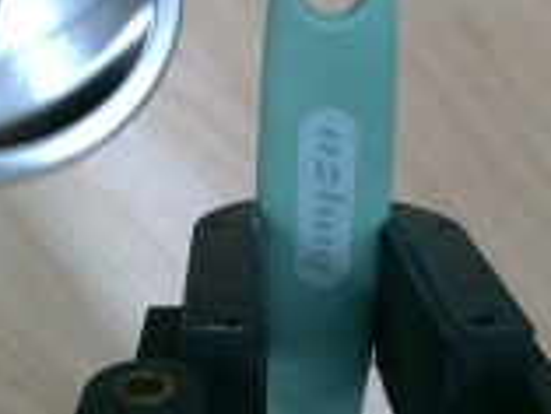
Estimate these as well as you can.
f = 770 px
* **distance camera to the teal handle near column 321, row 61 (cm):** 9
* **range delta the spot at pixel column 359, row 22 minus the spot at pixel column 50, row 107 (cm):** -18
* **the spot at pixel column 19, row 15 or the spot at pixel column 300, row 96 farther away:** spot at pixel column 19, row 15
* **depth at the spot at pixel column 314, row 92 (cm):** 9
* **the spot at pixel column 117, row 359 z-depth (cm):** 24
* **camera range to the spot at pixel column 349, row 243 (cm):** 10
